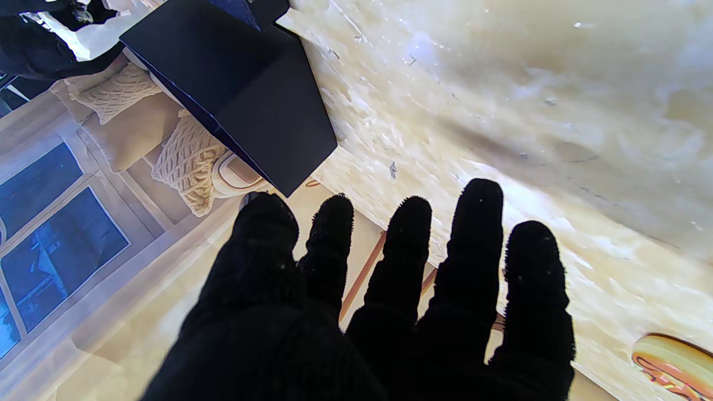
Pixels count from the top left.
Compared with the spot at pixel (x=522, y=148), is the spot at pixel (x=57, y=140) closer to the camera?
No
Compared with the spot at pixel (x=479, y=131), is the spot at pixel (x=622, y=99) closer to the camera?
Yes
Compared with the spot at pixel (x=654, y=121), is the spot at pixel (x=377, y=112) closer to the camera?
No
Guess how far the spot at pixel (x=99, y=220) is from the lens. A rough figure will do. Spell it out.
Sixty-three centimetres
